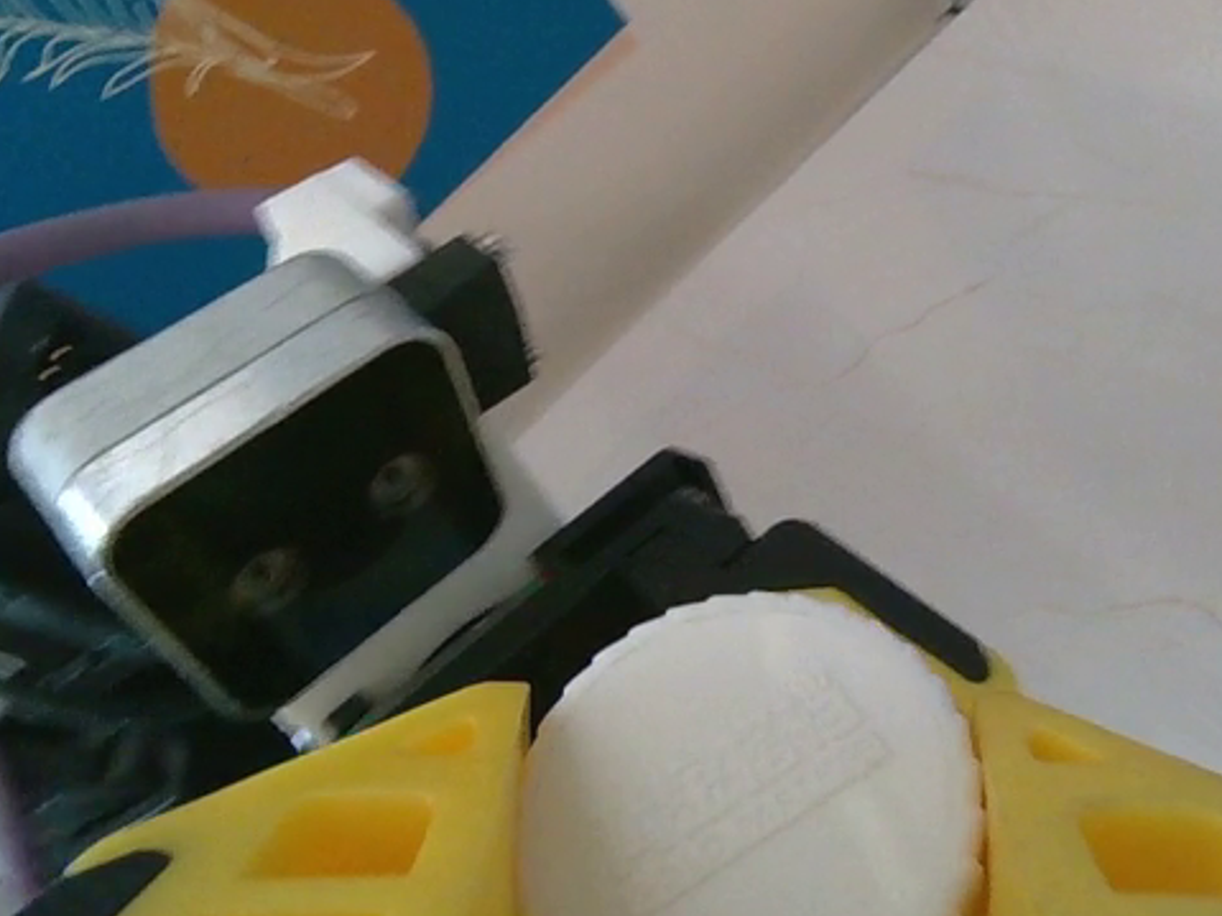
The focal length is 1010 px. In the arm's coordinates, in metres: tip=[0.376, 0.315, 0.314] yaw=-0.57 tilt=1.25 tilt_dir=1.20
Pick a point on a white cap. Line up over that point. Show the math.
White cap: pixel (751, 807)
Spot straight below the gripper: (756, 746)
Offset right in the image ≈ 0.005 m
Offset up in the image ≈ -0.008 m
Image right, in the arm's axes = (cos(yaw), sin(yaw)) = (cos(-0.57), sin(-0.57)) = (0.842, -0.540)
Image up, in the arm's axes = (-sin(yaw), cos(yaw)) = (0.540, 0.842)
Move = offset right * image right + offset up * image up = 0.005 * (0.842, -0.540) + (-0.008) * (0.540, 0.842) = (0.000, -0.009) m
Target = tip + move = (0.376, 0.315) + (0.000, -0.009) = (0.376, 0.306) m
Distance to move = sqrt(0.000^2 + (-0.009)^2) = 0.009 m
Already lined up (within 0.02 m)? 0.009 < 0.02, so yes
